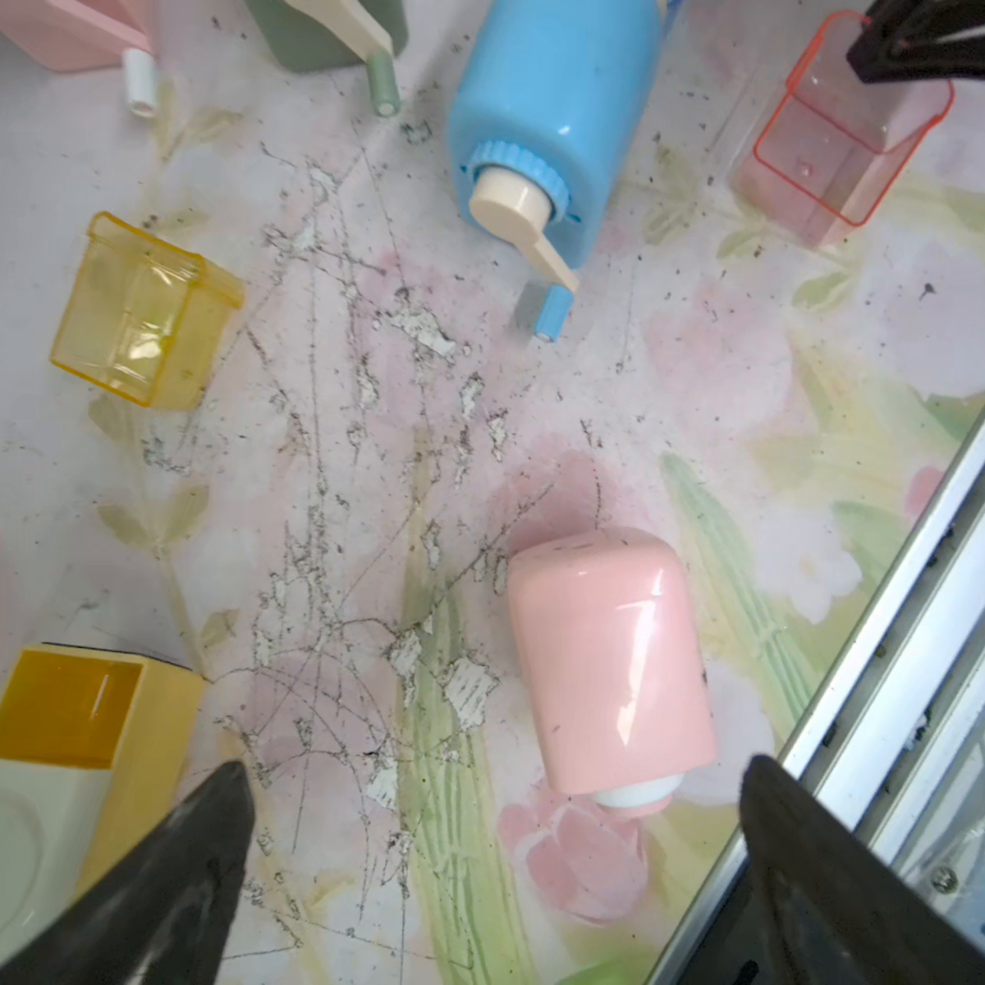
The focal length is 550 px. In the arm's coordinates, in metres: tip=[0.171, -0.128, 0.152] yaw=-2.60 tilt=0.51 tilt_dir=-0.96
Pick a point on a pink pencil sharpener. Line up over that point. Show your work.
Pink pencil sharpener: at (607, 656)
Where the gripper would land: (511, 616)
Gap right in the image ≈ 0.028 m
Gap up in the image ≈ 0.005 m (measured in the arm's xy plane; from this camera angle, the point appears below the landing spot)
Image right, in the arm's axes = (cos(yaw), sin(yaw)) = (cos(-2.60), sin(-2.60)) = (-0.857, -0.516)
Image up, in the arm's axes = (-sin(yaw), cos(yaw)) = (0.516, -0.857)
Move = gap right × image right + gap up × image up = 0.028 × (-0.857, -0.516) + 0.005 × (0.516, -0.857) = (-0.021, -0.019) m
New position = tip + move = (0.171, -0.128) + (-0.021, -0.019) = (0.150, -0.147) m
Length of the move = √((-0.021)² + (-0.019)²) = 0.028 m
Lined up before moving (within 0.02 m)? 0.028 ≥ 0.02, so no
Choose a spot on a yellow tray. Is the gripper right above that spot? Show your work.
Yellow tray: at (142, 314)
Where the gripper would land: (511, 616)
Gap right in the image ≈ -0.161 m
Gap up in the image ≈ 0.124 m
Image right, in the arm's axes = (cos(yaw), sin(yaw)) = (cos(-2.60), sin(-2.60)) = (-0.857, -0.516)
Image up, in the arm's axes = (-sin(yaw), cos(yaw)) = (0.516, -0.857)
Move = gap right × image right + gap up × image up = -0.161 × (-0.857, -0.516) + 0.124 × (0.516, -0.857) = (0.202, -0.023) m
New position = tip + move = (0.171, -0.128) + (0.202, -0.023) = (0.373, -0.151) m
Length of the move = √(0.202² + (-0.023)²) = 0.203 m
Lined up (within 0.02 m)? 0.203 ≥ 0.02, so no
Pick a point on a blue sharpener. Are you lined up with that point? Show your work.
Blue sharpener: at (559, 111)
Where the gripper would land: (511, 616)
Gap right in the image ≈ 0.016 m
Gap up in the image ≈ 0.148 m
Image right, in the arm's axes = (cos(yaw), sin(yaw)) = (cos(-2.60), sin(-2.60)) = (-0.857, -0.516)
Image up, in the arm's axes = (-sin(yaw), cos(yaw)) = (0.516, -0.857)
Move = gap right × image right + gap up × image up = 0.016 × (-0.857, -0.516) + 0.148 × (0.516, -0.857) = (0.063, -0.135) m
New position = tip + move = (0.171, -0.128) + (0.063, -0.135) = (0.234, -0.263) m
Length of the move = √(0.063² + (-0.135)²) = 0.149 m
Lined up (within 0.02 m)? 0.149 ≥ 0.02, so no
